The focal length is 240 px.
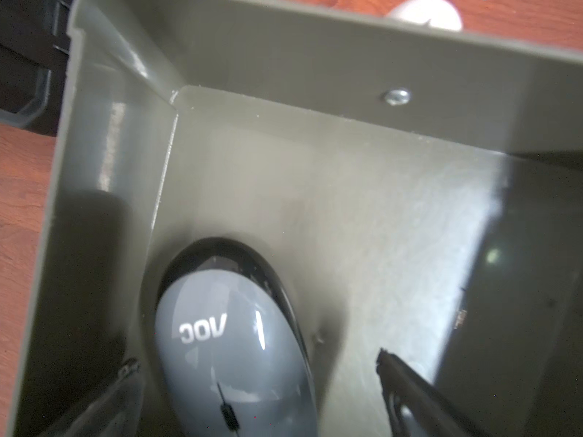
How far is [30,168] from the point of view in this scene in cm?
28.0

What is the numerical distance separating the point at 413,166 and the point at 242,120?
88 millimetres

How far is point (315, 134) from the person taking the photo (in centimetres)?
12.7

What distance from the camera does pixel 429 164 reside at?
12.6cm

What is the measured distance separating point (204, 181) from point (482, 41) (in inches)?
4.69

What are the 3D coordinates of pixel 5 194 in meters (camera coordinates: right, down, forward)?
(-0.382, -0.031, 0.285)

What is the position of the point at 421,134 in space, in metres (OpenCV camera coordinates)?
(0.060, -0.037, 0.125)

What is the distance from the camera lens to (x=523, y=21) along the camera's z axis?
232mm

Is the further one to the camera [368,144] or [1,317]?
[1,317]

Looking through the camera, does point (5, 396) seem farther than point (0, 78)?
Yes

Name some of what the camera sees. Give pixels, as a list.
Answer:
- grey mouse [233, 341]

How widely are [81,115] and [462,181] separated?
6.66 inches

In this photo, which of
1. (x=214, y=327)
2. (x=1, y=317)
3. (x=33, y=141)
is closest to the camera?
(x=214, y=327)

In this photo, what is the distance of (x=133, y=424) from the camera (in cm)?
7.8

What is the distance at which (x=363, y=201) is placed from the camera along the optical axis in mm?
129

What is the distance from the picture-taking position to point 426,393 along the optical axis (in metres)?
0.074

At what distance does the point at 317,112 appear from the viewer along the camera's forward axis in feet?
0.413

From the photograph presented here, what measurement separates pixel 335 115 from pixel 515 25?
221 millimetres
